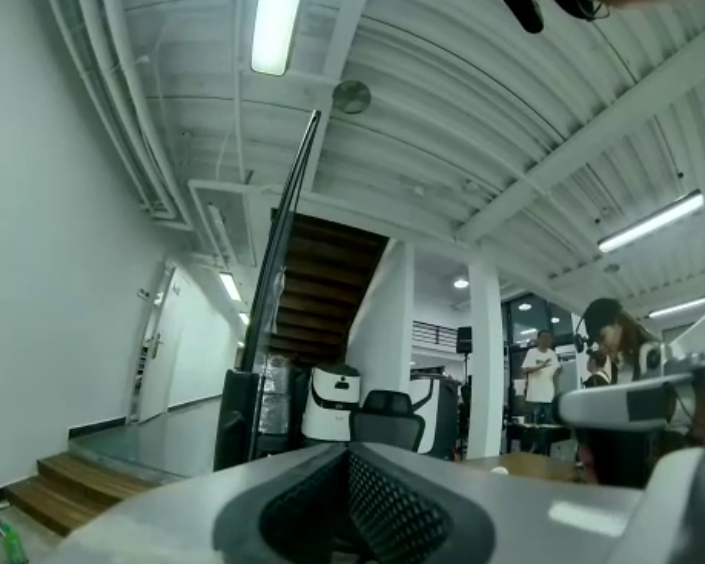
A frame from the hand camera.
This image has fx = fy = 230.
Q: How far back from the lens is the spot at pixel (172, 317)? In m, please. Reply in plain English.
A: Roughly 2.58 m.
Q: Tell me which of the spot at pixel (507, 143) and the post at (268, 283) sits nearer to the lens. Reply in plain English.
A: It looks like the post at (268, 283) is nearer.
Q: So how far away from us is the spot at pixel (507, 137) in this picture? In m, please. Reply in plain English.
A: Estimated at 1.42 m.
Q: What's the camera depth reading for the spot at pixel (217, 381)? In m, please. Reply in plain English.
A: Roughly 3.99 m.
